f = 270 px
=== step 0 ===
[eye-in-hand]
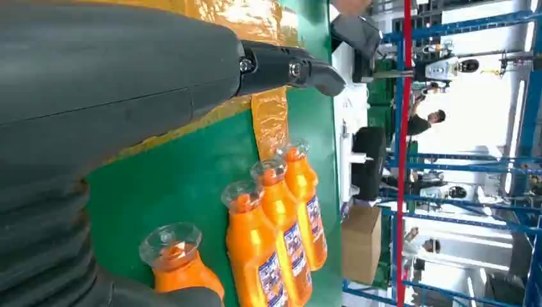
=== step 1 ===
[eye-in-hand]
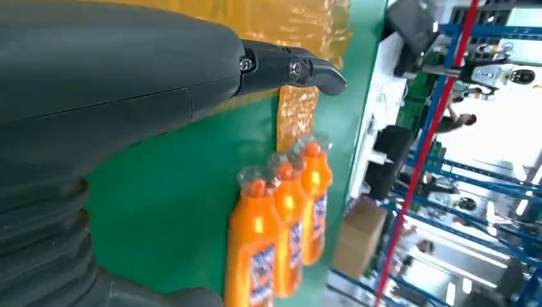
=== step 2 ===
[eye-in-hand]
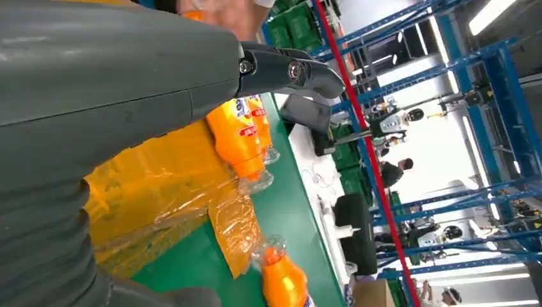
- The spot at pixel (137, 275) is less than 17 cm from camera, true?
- No
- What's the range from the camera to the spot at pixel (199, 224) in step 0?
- ~37.2 cm
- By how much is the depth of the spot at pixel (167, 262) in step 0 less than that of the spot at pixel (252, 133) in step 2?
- 15.7 cm
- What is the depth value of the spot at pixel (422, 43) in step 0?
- ~338.8 cm
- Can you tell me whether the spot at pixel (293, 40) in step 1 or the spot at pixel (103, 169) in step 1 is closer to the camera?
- The spot at pixel (103, 169) in step 1
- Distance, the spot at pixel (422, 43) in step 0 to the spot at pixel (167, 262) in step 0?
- ~396.0 cm
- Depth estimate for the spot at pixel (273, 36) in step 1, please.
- ~36.3 cm
